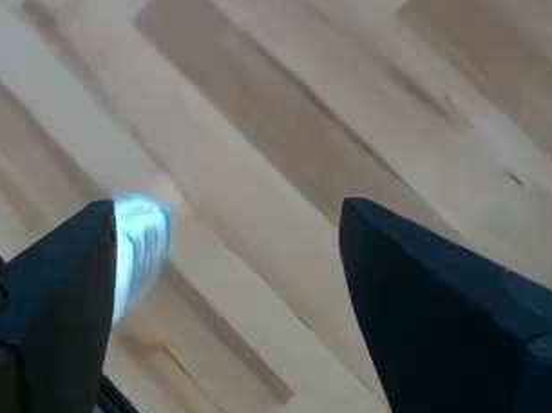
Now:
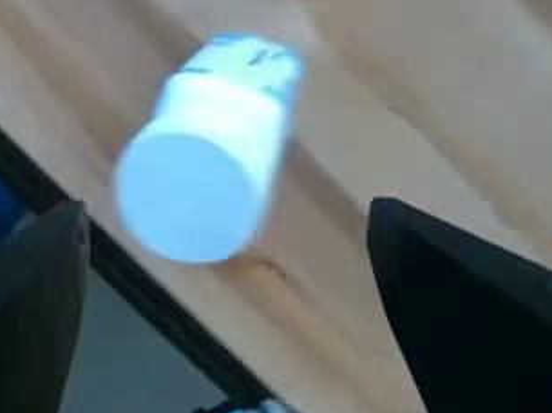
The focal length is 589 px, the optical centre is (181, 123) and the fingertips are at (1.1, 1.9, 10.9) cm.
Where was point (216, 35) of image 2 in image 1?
[119, 192]
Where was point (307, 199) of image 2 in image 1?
[184, 304]
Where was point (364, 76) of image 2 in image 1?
[209, 223]
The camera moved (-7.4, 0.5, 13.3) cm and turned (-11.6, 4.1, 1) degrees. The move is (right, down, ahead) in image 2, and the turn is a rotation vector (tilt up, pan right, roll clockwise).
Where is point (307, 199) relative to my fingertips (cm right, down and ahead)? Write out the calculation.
Same point in image 1: (184, 304)
Lens distortion: small
Corrected for the turn = (184, 304) rotated by (11.6, -4.1, -1) degrees = (144, 180)
Shift in x = 144 - 307 = -163 px
Pixels from centre = 144 - 181 = -37 px
Depth = (focal length · move right - pixels from centre · move ahead) / shift = (589 · (-7.4) - (-37) · 13.3) / (-163) = (-4358.6 - (-492.1)) / (-163) = -3866.5 / (-163) = 23.7 cm
Right of the camera = (x - centre x) · depth / focal length = (307 - 181) · 23.7 / 589 = 5.1 cm
Down from the camera = (y - centre y) · depth / focal length = (199 - 123) · 23.7 / 589 = 3.1 cm
Offset = (right, down, depth) - fingertips = (5.1, 3.1, 23.7) - (1.1, 1.9, 10.9) = (4.0, 1.2, 12.8) cm
Between the fingers? no
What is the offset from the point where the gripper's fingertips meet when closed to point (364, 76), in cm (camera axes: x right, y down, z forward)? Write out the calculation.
Same point in image 1: (209, 223)
Lens distortion: small
Corrected for the turn = (209, 223) rotated by (11.6, -4.1, -1) degrees = (167, 103)
Shift in x = 167 - 364 = -197 px
Pixels from centre = 167 - 181 = -14 px
Depth = (focal length · move right - pixels from centre · move ahead) / shift = (589 · (-7.4) - (-14) · 13.3) / (-197) = (-4358.6 - (-186.2)) / (-197) = -4172.4 / (-197) = 21.2 cm
Right of the camera = (x - centre x) · depth / focal length = (364 - 181) · 21.2 / 589 = 6.6 cm
Down from the camera = (y - centre y) · depth / focal length = (76 - 123) · 21.2 / 589 = -1.7 cm
Offset = (right, down, depth) - fingertips = (6.6, -1.7, 21.2) - (1.1, 1.9, 10.9) = (5.5, -3.6, 10.3) cm
Between the fingers? no
